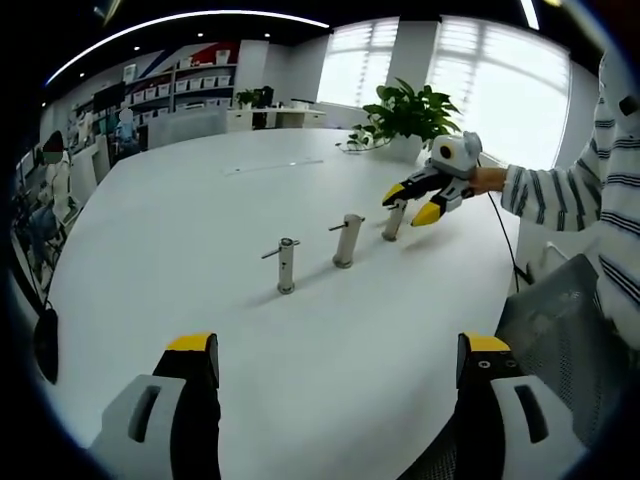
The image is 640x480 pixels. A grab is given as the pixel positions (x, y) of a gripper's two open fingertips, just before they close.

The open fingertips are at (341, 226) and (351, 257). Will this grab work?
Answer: Yes

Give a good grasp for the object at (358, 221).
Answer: [[328, 226], [369, 255]]

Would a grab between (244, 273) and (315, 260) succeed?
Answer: Yes

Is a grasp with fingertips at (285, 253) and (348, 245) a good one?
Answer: No

